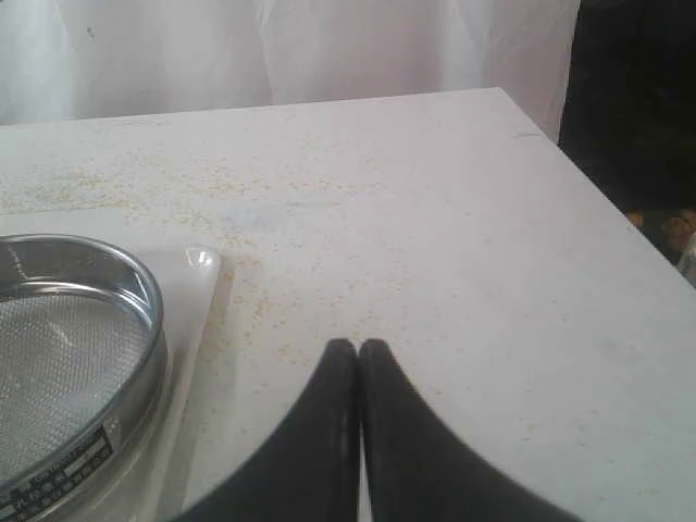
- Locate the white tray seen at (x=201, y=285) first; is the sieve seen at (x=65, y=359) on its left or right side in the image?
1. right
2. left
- 2. left
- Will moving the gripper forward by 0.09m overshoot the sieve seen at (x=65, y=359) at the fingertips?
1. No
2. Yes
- 1. No
